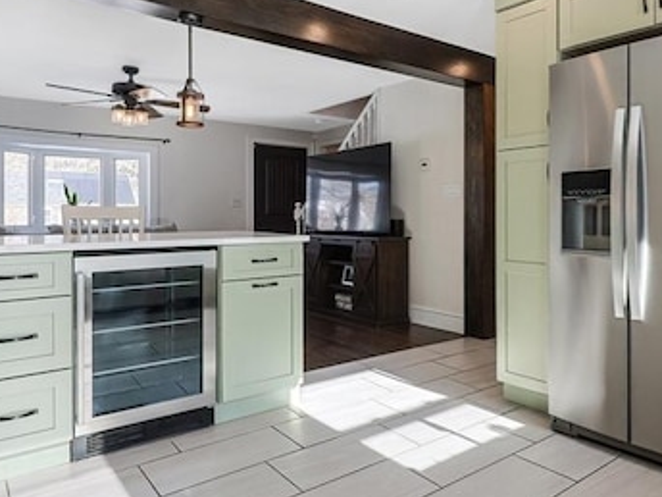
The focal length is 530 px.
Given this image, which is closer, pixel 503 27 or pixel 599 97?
pixel 599 97

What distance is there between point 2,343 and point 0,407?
0.25 metres

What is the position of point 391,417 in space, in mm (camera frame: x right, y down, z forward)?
(334, 878, 2854)

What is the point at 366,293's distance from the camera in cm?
534

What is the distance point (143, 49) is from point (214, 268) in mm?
2525

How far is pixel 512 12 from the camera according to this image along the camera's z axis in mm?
2786

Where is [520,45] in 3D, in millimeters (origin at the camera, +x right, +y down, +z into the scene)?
(1041, -1109, 2762)

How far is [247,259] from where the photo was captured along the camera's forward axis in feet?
9.31

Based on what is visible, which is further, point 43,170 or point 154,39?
point 43,170

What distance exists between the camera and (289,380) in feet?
9.92

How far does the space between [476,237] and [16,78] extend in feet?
15.4

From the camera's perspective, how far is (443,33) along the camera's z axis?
3731mm

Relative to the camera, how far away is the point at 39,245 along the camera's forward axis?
2.31 meters

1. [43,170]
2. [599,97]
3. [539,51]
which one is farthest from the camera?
[43,170]

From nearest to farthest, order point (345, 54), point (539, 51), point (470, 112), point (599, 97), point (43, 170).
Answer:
point (599, 97)
point (539, 51)
point (345, 54)
point (470, 112)
point (43, 170)

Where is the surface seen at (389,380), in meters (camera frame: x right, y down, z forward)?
(0.39, 0.84, 3.47)

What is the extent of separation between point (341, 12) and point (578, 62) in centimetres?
164

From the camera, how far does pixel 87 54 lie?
4531mm

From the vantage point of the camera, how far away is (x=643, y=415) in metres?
2.20

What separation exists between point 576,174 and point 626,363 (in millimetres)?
856

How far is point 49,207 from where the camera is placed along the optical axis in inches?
263

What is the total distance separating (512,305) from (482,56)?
2304 mm
